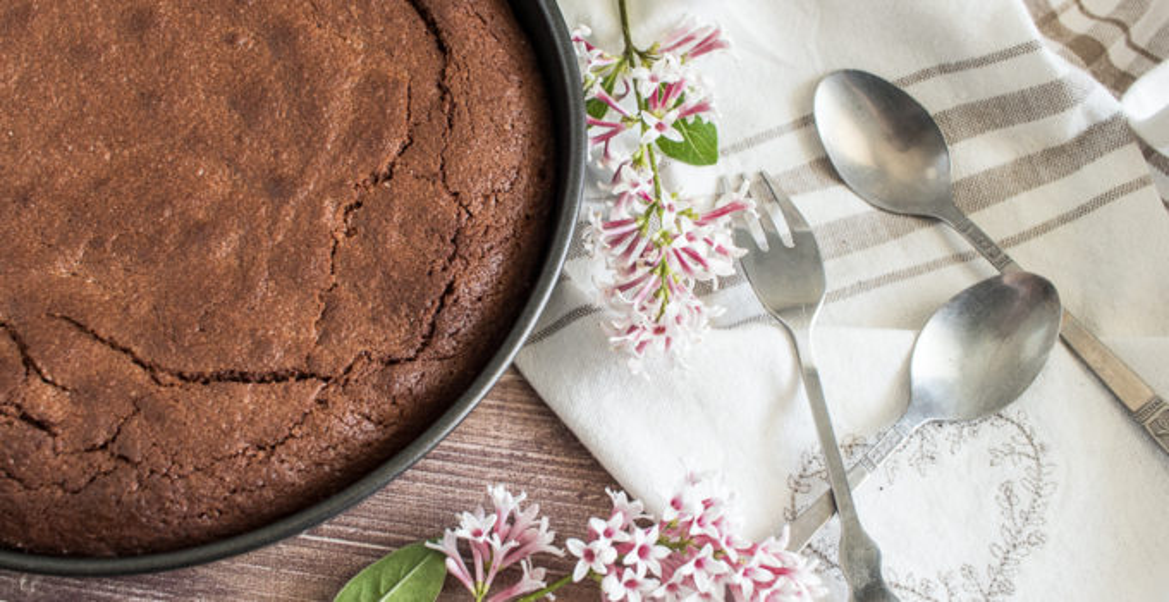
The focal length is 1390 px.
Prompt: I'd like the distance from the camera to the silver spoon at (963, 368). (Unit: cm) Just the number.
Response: 35.6

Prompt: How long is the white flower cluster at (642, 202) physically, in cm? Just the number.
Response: 7.4

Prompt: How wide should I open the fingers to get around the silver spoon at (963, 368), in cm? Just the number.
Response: 3.0

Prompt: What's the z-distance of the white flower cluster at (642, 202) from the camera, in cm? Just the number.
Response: 33.6

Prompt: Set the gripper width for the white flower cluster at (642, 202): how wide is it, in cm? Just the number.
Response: 3.8

